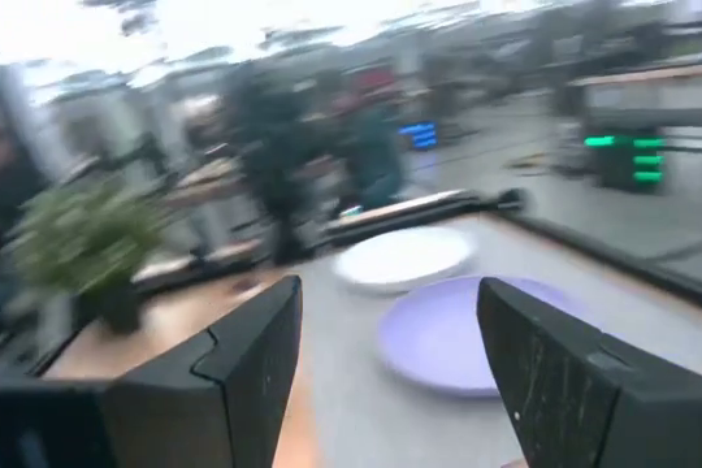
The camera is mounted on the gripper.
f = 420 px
**The lilac plate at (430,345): nearer than 0.1 m to the end effector's fingertips?**
No

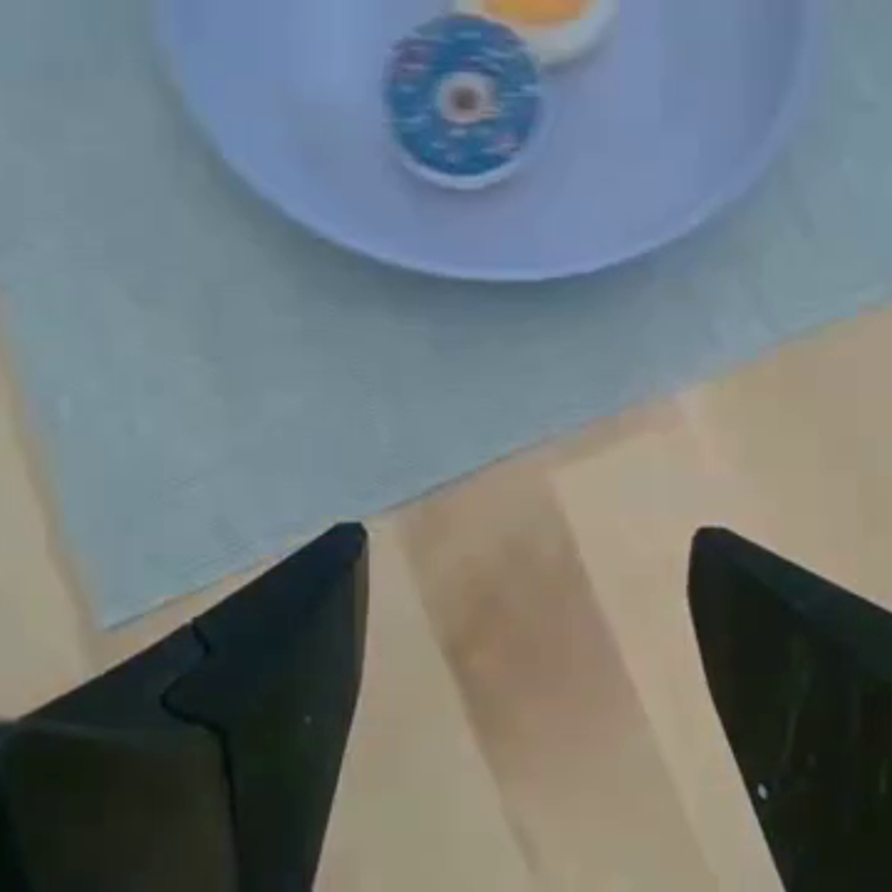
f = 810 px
**The lilac plate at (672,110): nearer than 0.1 m to the end effector's fingertips?**
No

